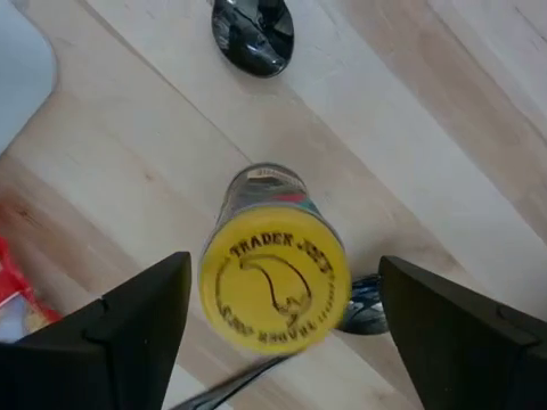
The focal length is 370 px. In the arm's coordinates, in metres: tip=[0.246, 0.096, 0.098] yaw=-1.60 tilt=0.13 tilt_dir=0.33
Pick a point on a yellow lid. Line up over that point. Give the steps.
Yellow lid: at (276, 275)
Spot straight below the gripper: (287, 264)
Error right in the image ≈ -0.003 m
Error up in the image ≈ -0.004 m
Image right, in the arm's axes = (cos(yaw), sin(yaw)) = (cos(-1.60), sin(-1.60)) = (-0.029, -1.000)
Image up, in the arm's axes = (-sin(yaw), cos(yaw)) = (1.000, -0.029)
Move = error right * image right + error up * image up = -0.003 * (-0.029, -1.000) + (-0.004) * (1.000, -0.029) = (-0.004, 0.003) m
New position = tip + move = (0.246, 0.096) + (-0.004, 0.003) = (0.242, 0.099) m
Distance to move = sqrt((-0.004)^2 + 0.003^2) = 0.005 m
Lined up to begin with (within 0.02 m)? 0.005 < 0.02, so yes
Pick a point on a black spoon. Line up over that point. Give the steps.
Black spoon: at (253, 30)
Spot straight below the gripper: (287, 264)
Error right in the image ≈ -0.014 m
Error up in the image ≈ 0.083 m
Image right, in the arm's axes = (cos(yaw), sin(yaw)) = (cos(-1.60), sin(-1.60)) = (-0.029, -1.000)
Image up, in the arm's axes = (-sin(yaw), cos(yaw)) = (1.000, -0.029)
Move = error right * image right + error up * image up = -0.014 * (-0.029, -1.000) + 0.083 * (1.000, -0.029) = (0.083, 0.012) m
New position = tip + move = (0.246, 0.096) + (0.083, 0.012) = (0.329, 0.108) m
Distance to move = sqrt(0.083^2 + 0.012^2) = 0.084 m
Lined up to begin with (within 0.02 m)? 0.084 >= 0.02, so no
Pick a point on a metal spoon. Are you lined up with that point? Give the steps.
Metal spoon: at (364, 319)
Spot straight below the gripper: (287, 264)
Error right in the image ≈ 0.053 m
Error up in the image ≈ -0.075 m
Image right, in the arm's axes = (cos(yaw), sin(yaw)) = (cos(-1.60), sin(-1.60)) = (-0.029, -1.000)
Image up, in the arm's axes = (-sin(yaw), cos(yaw)) = (1.000, -0.029)
Move = error right * image right + error up * image up = 0.053 * (-0.029, -1.000) + (-0.075) * (1.000, -0.029) = (-0.077, -0.051) m
New position = tip + move = (0.246, 0.096) + (-0.077, -0.051) = (0.169, 0.045) m
Distance to move = sqrt((-0.077)^2 + (-0.051)^2) = 0.092 m
Lined up (within 0.02 m)? 0.092 >= 0.02, so no
